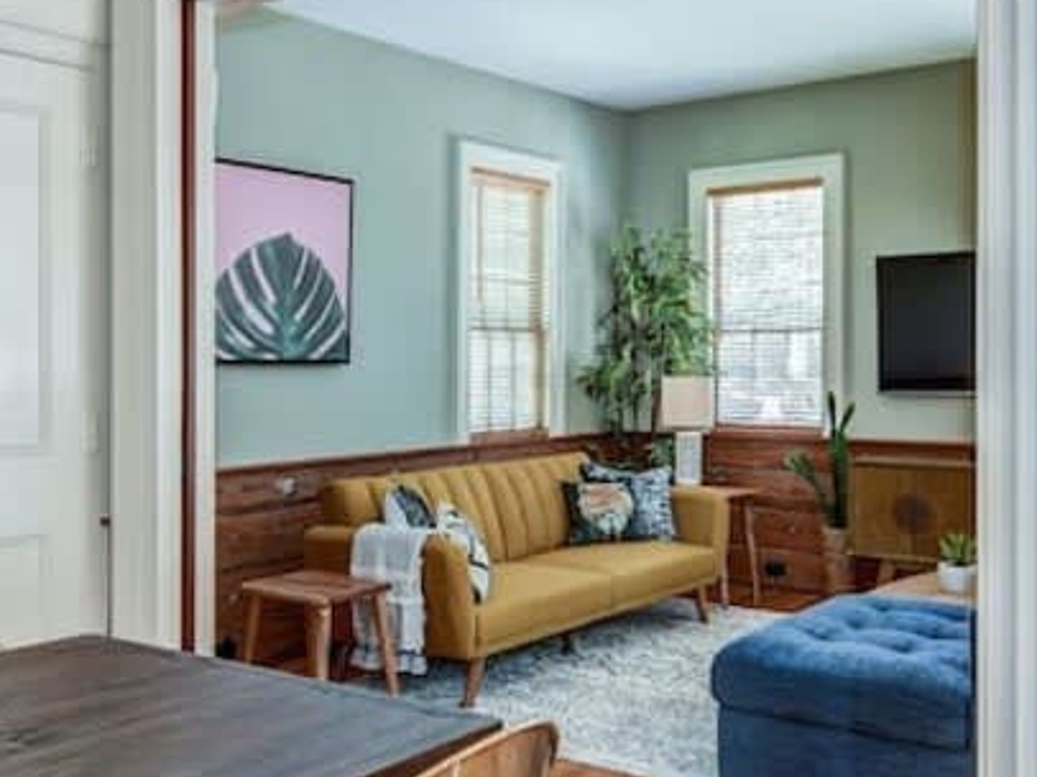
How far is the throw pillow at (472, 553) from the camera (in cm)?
436.3
